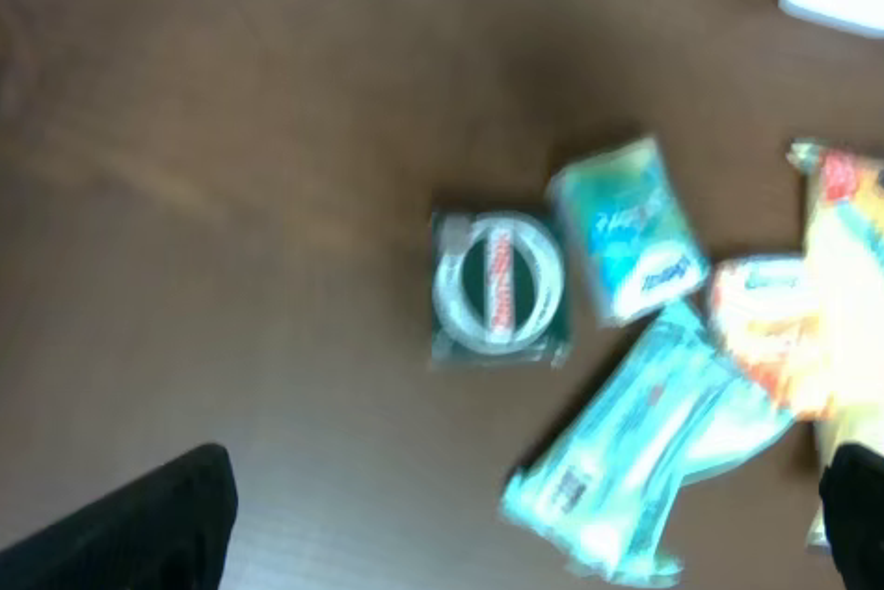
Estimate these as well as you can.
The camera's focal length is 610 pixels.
- Would the snack bag located at 615,198 remain out ahead of the end effector after it moves 40 centimetres forward? Return a boolean.
= False
- 35 centimetres forward along the gripper axis — would that still leave it short of the dark green ointment box located at 497,291? Return a boolean.
= False
- Compute the lateral displacement of the snack bag located at 615,198 from the center of the fingertips. Use cm. Digits only. Count left as positive.
= -4.0
